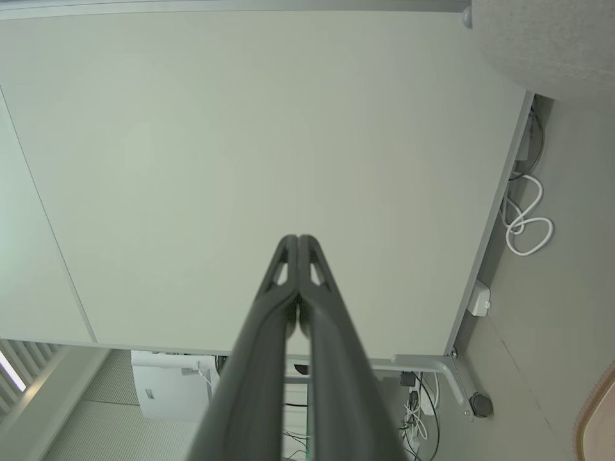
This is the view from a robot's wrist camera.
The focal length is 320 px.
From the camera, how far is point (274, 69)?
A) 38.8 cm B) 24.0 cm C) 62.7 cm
C) 62.7 cm
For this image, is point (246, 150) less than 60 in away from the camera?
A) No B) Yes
B) Yes
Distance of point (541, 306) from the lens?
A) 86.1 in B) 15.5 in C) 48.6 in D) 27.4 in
D) 27.4 in
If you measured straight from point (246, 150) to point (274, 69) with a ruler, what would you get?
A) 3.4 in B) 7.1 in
B) 7.1 in
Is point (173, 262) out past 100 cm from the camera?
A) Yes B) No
B) No
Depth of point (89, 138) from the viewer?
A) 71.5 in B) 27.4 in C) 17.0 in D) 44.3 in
B) 27.4 in
